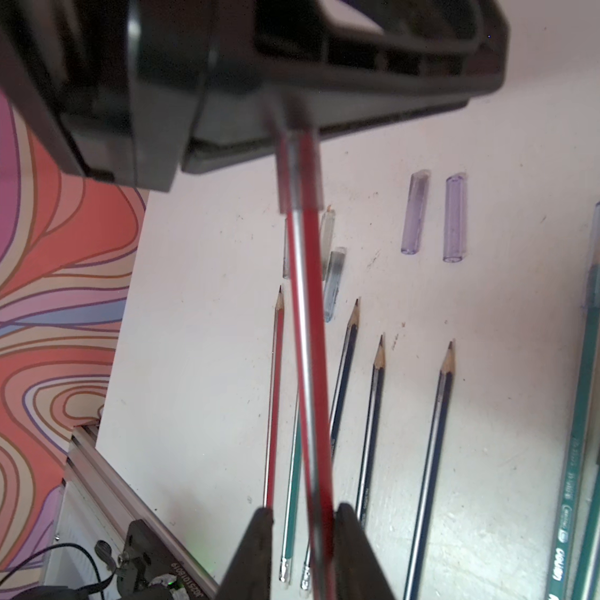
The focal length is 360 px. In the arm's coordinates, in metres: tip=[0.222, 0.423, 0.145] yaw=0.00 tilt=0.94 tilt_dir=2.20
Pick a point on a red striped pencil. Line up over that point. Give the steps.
Red striped pencil: pixel (309, 344)
Spot straight below the gripper: (308, 524)
Offset right in the image ≈ 0.016 m
Offset up in the image ≈ 0.041 m
Image right, in the arm's axes = (cos(yaw), sin(yaw)) = (cos(0.00), sin(0.00)) = (1.000, 0.000)
Image up, in the arm's axes = (-sin(yaw), cos(yaw)) = (0.000, 1.000)
Move = offset right × image right + offset up × image up = 0.016 × (1.000, 0.000) + 0.041 × (0.000, 1.000) = (0.016, 0.041) m
New position = tip + move = (0.222, 0.423) + (0.016, 0.041) = (0.238, 0.464) m
Distance to move = √(0.016² + 0.041²) = 0.044 m
Lined up already (within 0.02 m)? 0.044 ≥ 0.02, so no
